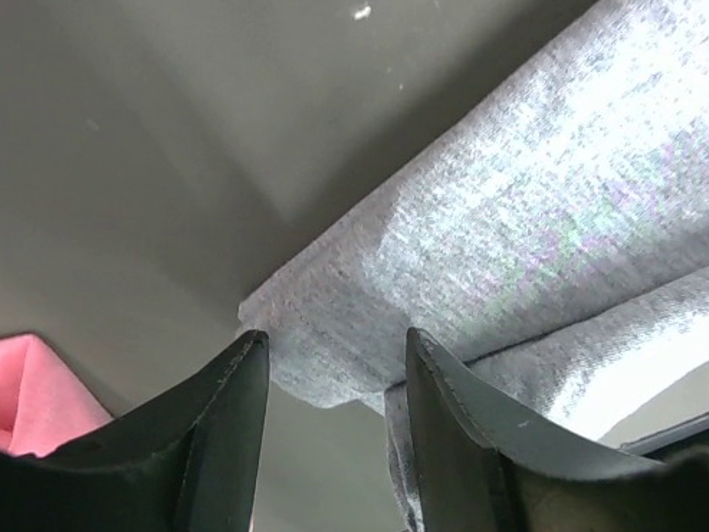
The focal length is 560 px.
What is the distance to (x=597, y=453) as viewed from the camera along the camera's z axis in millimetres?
72

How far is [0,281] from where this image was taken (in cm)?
15.3

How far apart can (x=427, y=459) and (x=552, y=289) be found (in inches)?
2.66

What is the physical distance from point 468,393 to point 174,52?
0.313 feet

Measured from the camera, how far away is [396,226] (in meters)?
0.142

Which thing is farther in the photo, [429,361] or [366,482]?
[366,482]

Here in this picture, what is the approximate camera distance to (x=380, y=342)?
161mm

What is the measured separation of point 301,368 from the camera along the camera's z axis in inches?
6.42

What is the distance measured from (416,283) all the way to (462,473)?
74mm

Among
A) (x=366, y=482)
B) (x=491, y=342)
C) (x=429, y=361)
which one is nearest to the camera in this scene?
(x=429, y=361)

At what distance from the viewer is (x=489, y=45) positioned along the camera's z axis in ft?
0.440

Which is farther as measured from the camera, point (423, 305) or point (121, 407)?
point (121, 407)

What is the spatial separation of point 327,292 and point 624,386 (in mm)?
82

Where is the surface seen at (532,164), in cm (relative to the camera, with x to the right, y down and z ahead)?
(4.2, -2.4, 13.5)

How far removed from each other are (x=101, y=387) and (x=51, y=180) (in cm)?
7.9

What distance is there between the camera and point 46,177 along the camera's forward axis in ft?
0.449

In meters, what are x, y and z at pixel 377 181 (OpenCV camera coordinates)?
(0.006, -0.023, 0.153)

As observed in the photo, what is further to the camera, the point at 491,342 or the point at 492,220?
the point at 491,342

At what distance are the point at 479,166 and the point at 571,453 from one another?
0.080 metres

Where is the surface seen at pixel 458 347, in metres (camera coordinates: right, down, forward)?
(0.030, 0.024, 0.165)

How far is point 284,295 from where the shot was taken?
154mm

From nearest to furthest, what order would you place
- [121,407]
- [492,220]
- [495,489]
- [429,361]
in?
1. [495,489]
2. [429,361]
3. [492,220]
4. [121,407]

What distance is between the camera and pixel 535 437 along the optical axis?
7.8cm
